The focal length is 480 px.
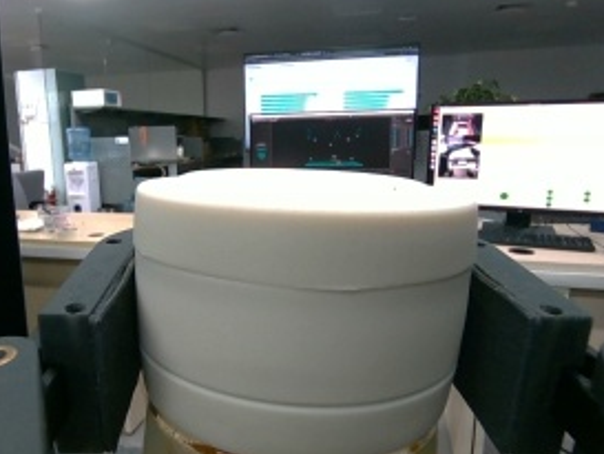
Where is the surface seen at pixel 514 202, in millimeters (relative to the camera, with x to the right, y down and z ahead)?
(658, -76, 1596)

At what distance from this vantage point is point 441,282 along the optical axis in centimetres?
7.2

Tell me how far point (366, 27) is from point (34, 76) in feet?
11.44

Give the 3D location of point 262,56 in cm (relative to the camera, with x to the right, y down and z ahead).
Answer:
(-37.7, -157.4, 443.8)

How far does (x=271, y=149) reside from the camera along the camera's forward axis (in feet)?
5.85

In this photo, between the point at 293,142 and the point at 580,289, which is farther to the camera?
the point at 293,142

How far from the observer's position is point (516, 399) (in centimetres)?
7.7

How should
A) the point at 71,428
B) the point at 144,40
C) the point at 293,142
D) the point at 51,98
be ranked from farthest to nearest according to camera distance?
the point at 144,40
the point at 51,98
the point at 293,142
the point at 71,428

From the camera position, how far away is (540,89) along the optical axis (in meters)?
6.05

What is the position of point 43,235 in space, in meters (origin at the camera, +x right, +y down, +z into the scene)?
(-0.913, 0.031, 1.602)

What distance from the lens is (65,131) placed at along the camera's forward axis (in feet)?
14.87

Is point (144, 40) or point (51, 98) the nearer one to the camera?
point (51, 98)

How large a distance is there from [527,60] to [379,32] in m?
1.87

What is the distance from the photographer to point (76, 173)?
14.376 ft

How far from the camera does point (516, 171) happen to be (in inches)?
62.08

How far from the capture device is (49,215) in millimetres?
1750

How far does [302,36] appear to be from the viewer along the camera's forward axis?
18.029 ft

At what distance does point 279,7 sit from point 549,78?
3.39 meters

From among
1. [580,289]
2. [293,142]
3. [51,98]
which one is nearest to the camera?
[580,289]

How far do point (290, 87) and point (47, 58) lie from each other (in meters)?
2.50

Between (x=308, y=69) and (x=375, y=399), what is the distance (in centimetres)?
457.6

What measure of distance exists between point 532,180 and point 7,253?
1538mm
